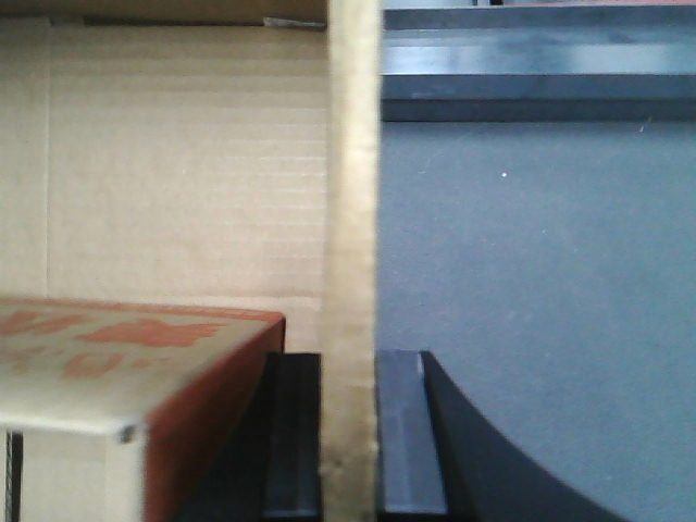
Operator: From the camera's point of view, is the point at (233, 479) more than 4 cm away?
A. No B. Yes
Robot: B. Yes
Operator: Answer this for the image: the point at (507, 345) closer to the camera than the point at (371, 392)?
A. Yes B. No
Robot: B. No
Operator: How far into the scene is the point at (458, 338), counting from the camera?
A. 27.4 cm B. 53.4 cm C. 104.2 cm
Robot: B. 53.4 cm
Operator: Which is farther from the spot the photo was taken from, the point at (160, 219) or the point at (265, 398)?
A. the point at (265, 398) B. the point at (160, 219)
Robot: B. the point at (160, 219)
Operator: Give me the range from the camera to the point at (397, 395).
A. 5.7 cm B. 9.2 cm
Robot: B. 9.2 cm
